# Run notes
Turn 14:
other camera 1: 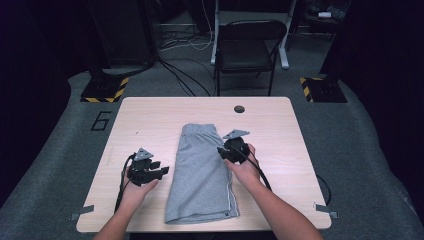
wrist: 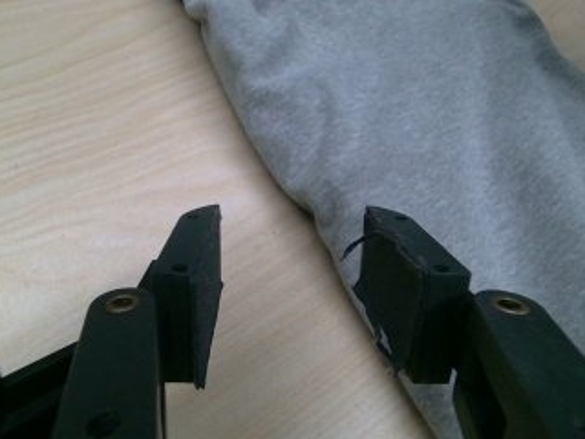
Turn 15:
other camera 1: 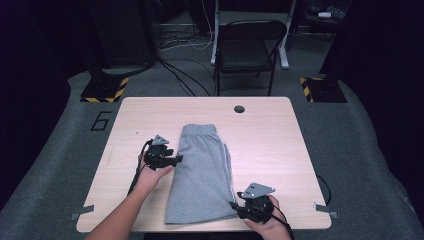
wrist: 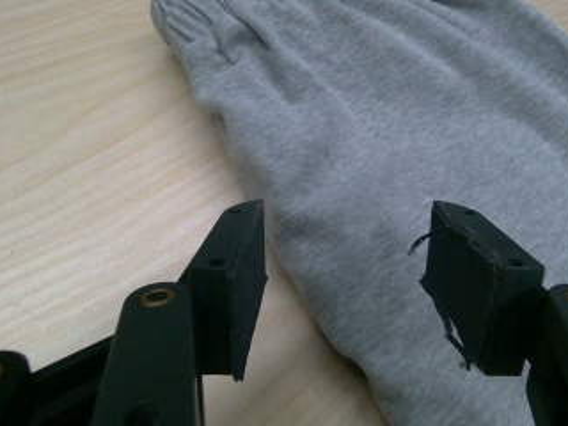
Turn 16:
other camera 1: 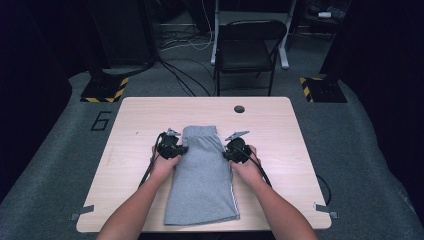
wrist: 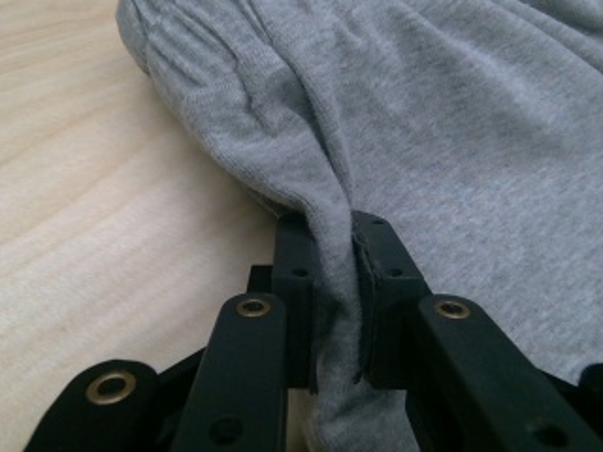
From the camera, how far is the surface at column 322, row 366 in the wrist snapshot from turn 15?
133 mm
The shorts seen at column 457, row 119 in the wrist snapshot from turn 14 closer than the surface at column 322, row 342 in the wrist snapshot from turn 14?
no
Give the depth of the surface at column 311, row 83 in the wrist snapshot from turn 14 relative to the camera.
181 mm
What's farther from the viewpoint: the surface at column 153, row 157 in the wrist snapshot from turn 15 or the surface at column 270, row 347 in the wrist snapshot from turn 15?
the surface at column 153, row 157 in the wrist snapshot from turn 15
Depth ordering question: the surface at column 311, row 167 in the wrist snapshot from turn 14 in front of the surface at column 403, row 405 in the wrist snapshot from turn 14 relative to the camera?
no
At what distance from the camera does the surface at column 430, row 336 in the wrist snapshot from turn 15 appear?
113 mm
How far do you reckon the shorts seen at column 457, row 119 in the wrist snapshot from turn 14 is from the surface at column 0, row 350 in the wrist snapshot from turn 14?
222 mm
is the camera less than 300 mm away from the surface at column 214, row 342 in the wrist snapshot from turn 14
yes
